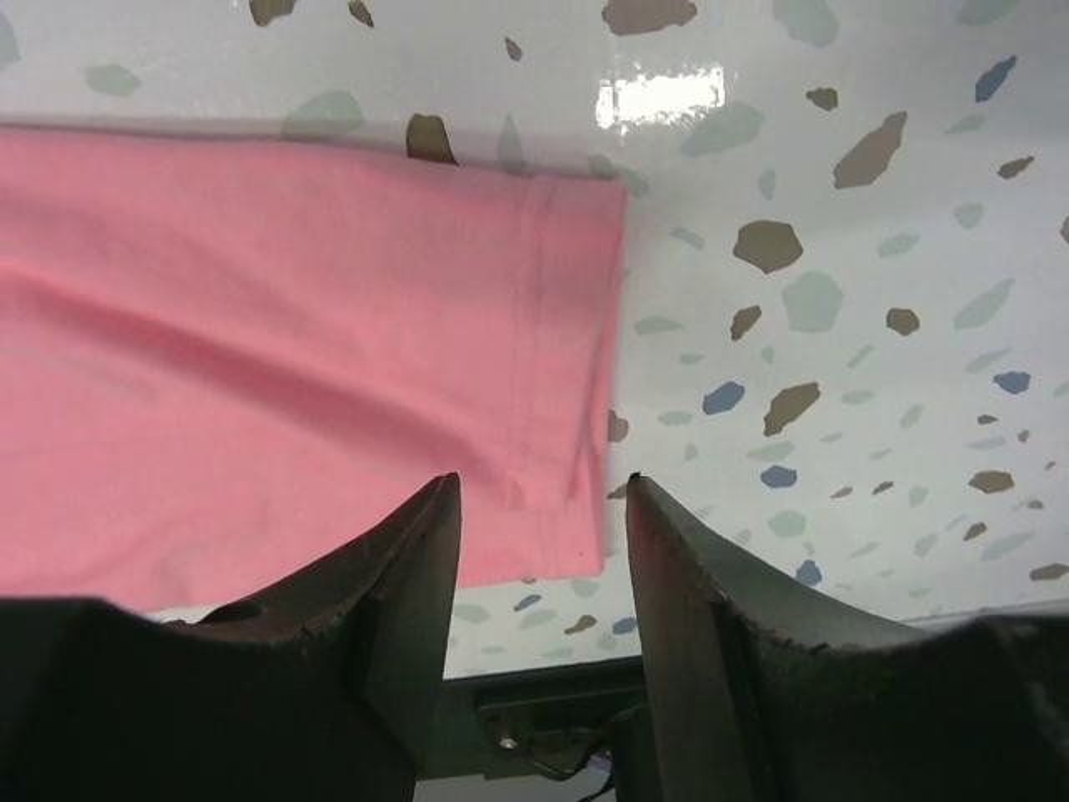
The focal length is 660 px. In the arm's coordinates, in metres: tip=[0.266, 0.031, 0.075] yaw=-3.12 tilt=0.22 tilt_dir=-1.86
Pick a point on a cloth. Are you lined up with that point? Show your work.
Cloth: at (261, 335)
Where the gripper would land: (528, 332)
Offset right in the image ~ -0.082 m
Offset up in the image ~ 0.002 m
Image right, in the arm's axes = (cos(yaw), sin(yaw)) = (cos(-3.12), sin(-3.12)) = (-1.000, -0.022)
Image up, in the arm's axes = (-sin(yaw), cos(yaw)) = (0.022, -1.000)
Move = offset right * image right + offset up * image up = -0.082 * (-1.000, -0.022) + 0.002 * (0.022, -1.000) = (0.082, 0.000) m
Goal = tip + move = (0.266, 0.031) + (0.082, 0.000) = (0.348, 0.031) m
Length of the move = sqrt(0.082**2 + 0.000**2) = 0.082 m
Lined up (within 0.02 m)? 0.082 >= 0.02, so no
